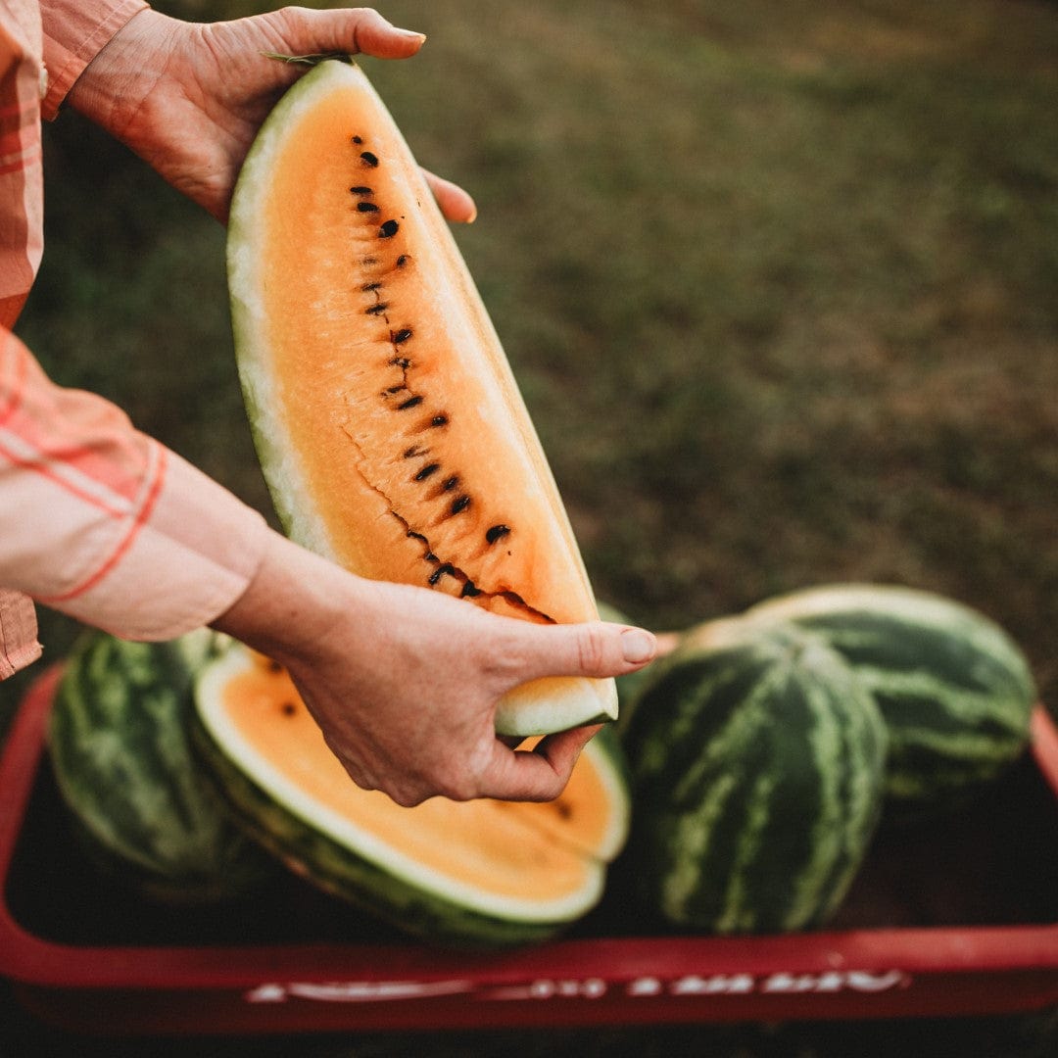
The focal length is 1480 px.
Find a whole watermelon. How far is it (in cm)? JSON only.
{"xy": [752, 781], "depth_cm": 80.7}
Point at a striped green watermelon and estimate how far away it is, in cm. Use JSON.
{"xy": [414, 844], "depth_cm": 75.3}
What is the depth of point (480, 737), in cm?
60.9
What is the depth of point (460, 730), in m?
0.603
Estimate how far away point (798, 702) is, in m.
0.821
